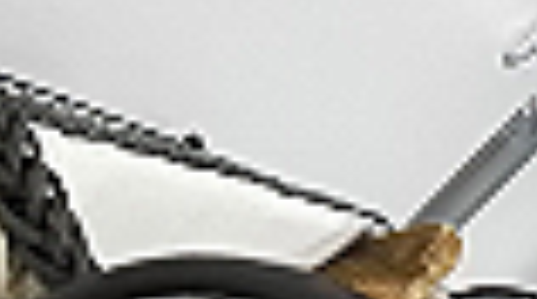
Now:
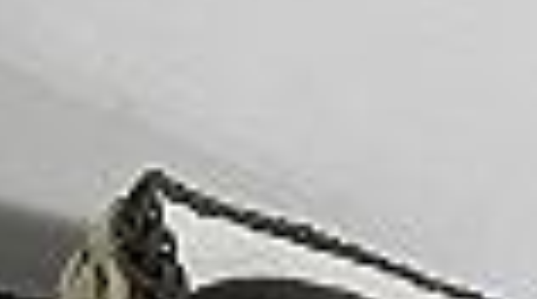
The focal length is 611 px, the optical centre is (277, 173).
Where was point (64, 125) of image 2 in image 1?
out of view
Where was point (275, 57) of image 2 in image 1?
out of view
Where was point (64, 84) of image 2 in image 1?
out of view
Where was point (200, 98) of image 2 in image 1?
out of view
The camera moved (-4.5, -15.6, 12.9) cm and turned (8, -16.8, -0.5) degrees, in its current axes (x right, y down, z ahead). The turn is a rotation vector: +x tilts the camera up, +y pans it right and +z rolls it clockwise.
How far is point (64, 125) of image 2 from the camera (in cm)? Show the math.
Match in image 1: out of view, so can't triangulate
Depth ≈ 35.2 cm
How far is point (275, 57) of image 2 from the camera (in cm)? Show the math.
Match in image 1: out of view, so can't triangulate
Depth ≈ 38.0 cm
